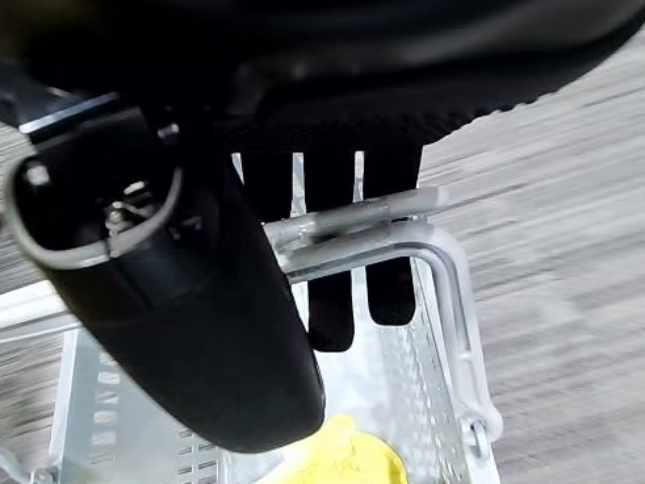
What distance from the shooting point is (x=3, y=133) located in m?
1.255

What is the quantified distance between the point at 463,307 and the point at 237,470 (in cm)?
29.7

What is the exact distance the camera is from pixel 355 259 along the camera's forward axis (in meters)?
0.098

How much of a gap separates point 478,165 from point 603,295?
0.326 meters

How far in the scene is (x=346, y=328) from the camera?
5.11 inches

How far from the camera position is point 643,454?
19.76 inches

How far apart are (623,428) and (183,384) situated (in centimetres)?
65.4

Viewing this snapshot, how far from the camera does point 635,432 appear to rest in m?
0.518

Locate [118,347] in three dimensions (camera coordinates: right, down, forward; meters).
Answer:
(-0.031, 0.016, 0.057)

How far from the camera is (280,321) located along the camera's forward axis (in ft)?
0.224

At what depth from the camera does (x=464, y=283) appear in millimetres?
109

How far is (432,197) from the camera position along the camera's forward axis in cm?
9.9

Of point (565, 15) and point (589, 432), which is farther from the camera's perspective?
point (589, 432)

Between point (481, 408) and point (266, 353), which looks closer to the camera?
point (266, 353)

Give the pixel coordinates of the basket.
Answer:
[75, 471]

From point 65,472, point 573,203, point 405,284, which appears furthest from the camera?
point 573,203

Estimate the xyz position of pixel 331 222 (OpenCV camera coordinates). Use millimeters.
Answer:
(2, -5, 98)

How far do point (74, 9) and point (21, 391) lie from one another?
89.7 cm
